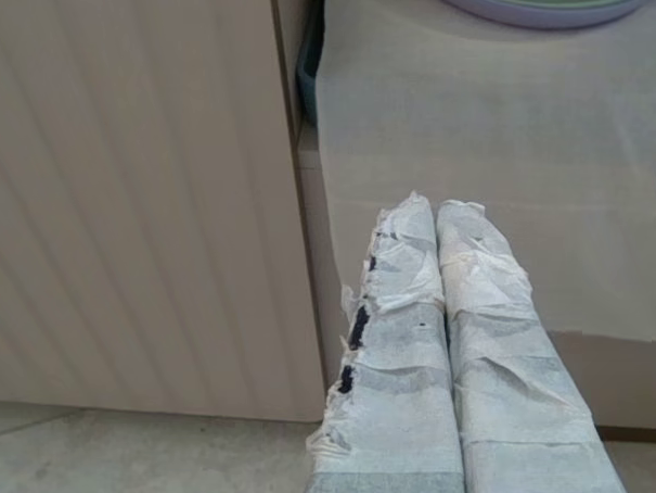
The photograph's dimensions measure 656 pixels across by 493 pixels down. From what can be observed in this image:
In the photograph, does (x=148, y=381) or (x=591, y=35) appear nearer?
(x=591, y=35)

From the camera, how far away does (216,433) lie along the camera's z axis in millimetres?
797

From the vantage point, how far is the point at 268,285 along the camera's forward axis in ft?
1.861

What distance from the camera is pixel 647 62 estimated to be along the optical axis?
1.422 ft

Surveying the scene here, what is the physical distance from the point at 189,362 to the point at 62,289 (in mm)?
140

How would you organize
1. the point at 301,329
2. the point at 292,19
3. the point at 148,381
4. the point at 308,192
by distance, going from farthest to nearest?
the point at 148,381
the point at 301,329
the point at 308,192
the point at 292,19

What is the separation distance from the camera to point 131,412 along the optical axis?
2.695 feet

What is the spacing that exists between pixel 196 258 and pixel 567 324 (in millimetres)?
299

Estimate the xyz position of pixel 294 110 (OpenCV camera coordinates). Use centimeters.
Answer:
(-2.0, -8.5, 44.6)

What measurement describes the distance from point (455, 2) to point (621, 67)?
11.3 centimetres

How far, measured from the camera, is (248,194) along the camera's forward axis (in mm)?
487

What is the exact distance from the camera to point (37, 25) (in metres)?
0.398

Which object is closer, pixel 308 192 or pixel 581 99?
pixel 581 99

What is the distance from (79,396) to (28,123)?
389 mm

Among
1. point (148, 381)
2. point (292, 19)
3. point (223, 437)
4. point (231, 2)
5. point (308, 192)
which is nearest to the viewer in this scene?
point (231, 2)

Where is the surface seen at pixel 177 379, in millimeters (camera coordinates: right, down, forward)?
(-148, 133, 707)

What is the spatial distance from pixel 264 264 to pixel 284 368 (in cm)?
16.3

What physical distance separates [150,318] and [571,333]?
372 mm

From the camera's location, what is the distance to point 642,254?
48.4cm

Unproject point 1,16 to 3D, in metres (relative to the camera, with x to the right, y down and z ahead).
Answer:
(-0.176, -0.124, 0.397)

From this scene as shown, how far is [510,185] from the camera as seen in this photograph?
1.526ft

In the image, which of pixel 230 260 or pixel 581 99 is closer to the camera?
pixel 581 99

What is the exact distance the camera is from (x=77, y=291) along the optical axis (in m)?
0.600
